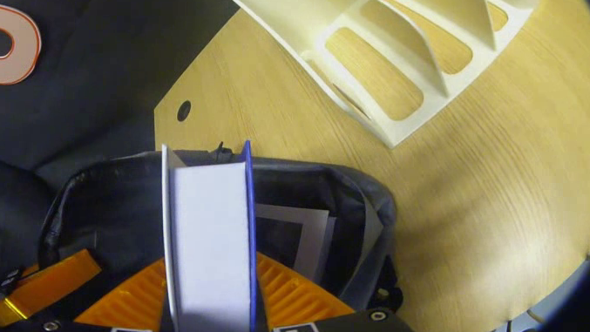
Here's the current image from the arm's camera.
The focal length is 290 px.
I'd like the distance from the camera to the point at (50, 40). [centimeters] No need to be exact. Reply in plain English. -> It's 36 cm away.
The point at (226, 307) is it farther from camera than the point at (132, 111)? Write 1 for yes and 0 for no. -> 0
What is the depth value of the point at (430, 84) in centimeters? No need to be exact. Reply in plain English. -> Depth: 27 cm.
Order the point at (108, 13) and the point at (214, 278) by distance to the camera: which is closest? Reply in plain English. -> That's the point at (214, 278).
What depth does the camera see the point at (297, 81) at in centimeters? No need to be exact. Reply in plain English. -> 40 cm or so.
